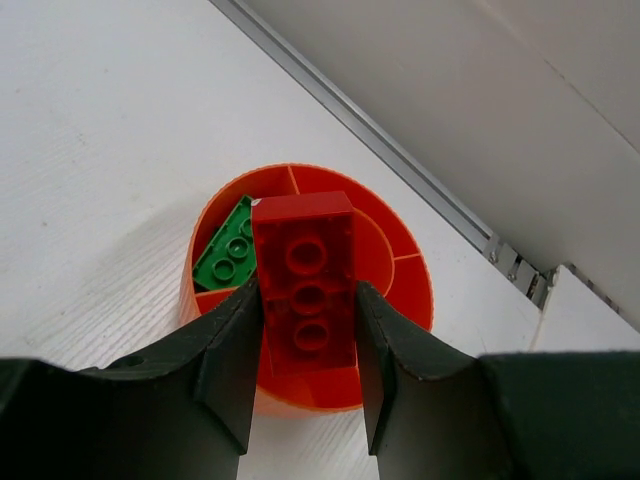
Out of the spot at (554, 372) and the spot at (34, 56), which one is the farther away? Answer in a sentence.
Of the spot at (554, 372) and the spot at (34, 56), the camera is farther from the spot at (34, 56).

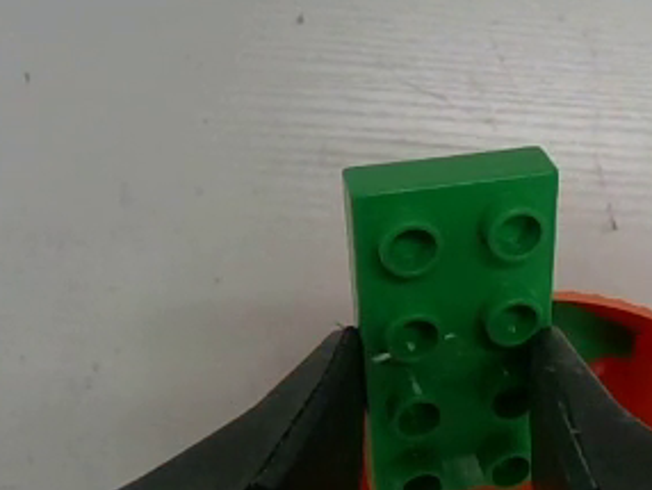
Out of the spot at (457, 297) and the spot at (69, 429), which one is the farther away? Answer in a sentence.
Of the spot at (457, 297) and the spot at (69, 429), the camera is farther from the spot at (69, 429).

